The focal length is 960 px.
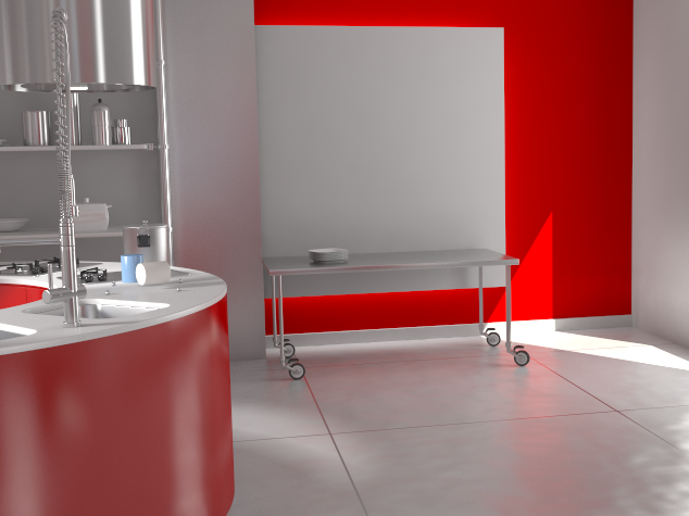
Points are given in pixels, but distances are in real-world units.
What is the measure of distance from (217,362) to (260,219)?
310 centimetres

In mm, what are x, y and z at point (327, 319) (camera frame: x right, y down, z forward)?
(-117, 442, 6911)

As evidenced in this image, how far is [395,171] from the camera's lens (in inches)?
259

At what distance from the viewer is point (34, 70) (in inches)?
149

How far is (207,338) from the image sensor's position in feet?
10.7

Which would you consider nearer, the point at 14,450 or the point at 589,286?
the point at 14,450

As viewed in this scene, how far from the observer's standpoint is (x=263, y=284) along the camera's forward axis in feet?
21.2

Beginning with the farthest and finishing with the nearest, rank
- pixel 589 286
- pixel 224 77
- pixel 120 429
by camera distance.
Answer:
pixel 589 286, pixel 224 77, pixel 120 429

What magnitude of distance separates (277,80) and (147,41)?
7.99 ft

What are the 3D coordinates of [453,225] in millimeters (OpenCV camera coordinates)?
(760, -227, 6664)

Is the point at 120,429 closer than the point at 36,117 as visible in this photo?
Yes

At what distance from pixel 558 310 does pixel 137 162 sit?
3.21 m

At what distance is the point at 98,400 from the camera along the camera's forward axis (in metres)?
2.77

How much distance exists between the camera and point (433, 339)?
698 centimetres

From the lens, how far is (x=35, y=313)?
3.24m

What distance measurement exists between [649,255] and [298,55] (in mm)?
2894

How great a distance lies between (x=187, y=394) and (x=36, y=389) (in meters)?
0.58

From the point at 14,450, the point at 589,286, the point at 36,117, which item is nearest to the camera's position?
the point at 14,450

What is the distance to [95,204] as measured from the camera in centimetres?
590

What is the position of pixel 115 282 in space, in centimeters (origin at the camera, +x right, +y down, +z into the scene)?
(-86, 9, 372)

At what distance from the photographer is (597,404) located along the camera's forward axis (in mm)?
5070

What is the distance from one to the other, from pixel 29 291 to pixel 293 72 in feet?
9.65

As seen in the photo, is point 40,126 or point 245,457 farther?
point 40,126
